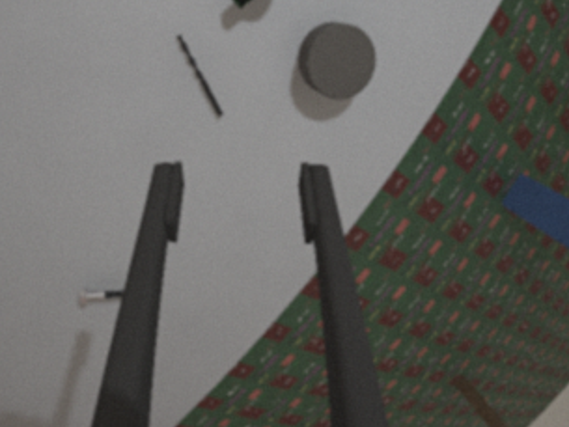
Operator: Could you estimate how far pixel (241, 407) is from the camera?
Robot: Approximately 1.76 meters
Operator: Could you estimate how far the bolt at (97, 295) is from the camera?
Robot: Approximately 0.34 meters
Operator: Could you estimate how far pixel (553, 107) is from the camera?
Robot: Approximately 1.56 meters
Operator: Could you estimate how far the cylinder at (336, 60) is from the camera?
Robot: Approximately 0.30 meters
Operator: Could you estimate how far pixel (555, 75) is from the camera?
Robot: Approximately 1.49 meters
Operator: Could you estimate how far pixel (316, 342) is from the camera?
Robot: Approximately 1.68 meters
